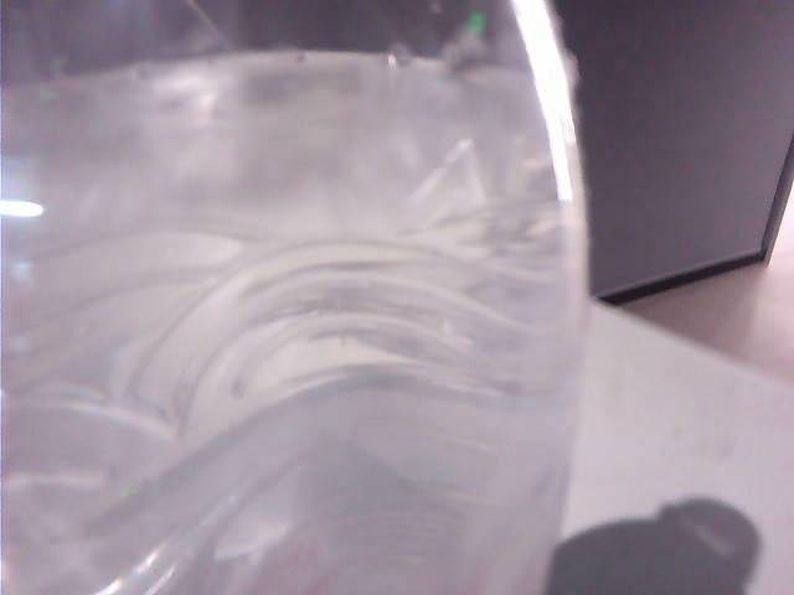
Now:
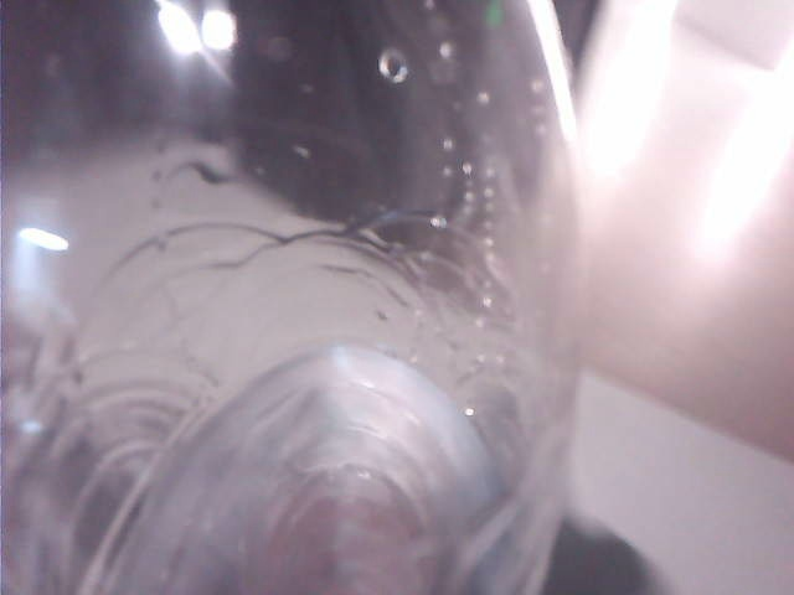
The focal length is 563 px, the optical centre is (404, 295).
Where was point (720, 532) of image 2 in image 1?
out of view
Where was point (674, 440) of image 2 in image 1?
out of view
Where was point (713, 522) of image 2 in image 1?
out of view
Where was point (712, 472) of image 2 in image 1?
out of view
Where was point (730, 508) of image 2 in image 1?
out of view
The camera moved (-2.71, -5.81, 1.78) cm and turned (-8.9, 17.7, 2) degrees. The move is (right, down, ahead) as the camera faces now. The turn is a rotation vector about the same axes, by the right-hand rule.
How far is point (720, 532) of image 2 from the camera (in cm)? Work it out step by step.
Same point in image 1: out of view, so can't triangulate
Depth by eye ≈ 26.8 cm
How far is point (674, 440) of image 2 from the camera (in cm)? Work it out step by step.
Same point in image 1: out of view, so can't triangulate
Depth by eye ≈ 31.2 cm
